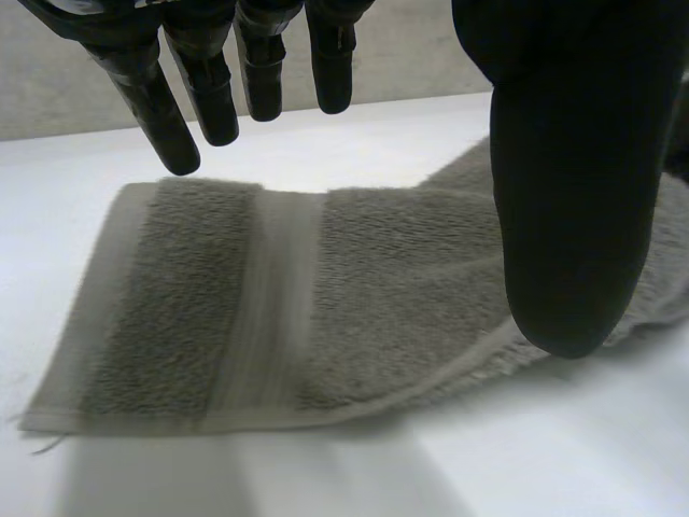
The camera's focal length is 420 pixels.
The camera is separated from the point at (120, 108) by 642 millimeters.
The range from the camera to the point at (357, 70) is 786 millimeters.
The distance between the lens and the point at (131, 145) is 593 millimeters.
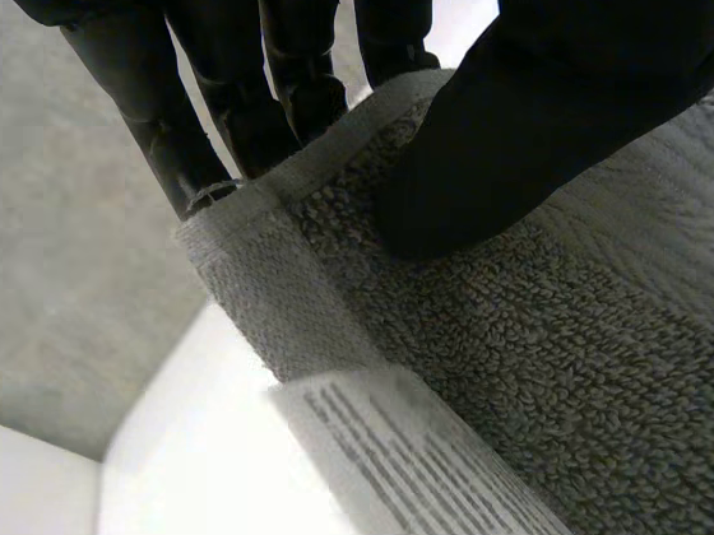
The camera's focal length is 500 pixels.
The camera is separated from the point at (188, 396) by 491 millimeters.
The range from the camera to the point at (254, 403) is 400 millimeters.
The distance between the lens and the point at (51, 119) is 513 millimeters.
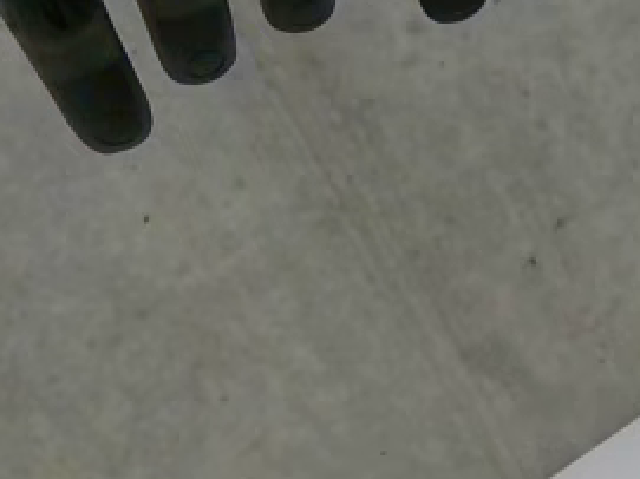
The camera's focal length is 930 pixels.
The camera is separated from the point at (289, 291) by 689 millimeters.
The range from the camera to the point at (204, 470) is 660 millimeters.
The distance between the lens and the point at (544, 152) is 733 millimeters.
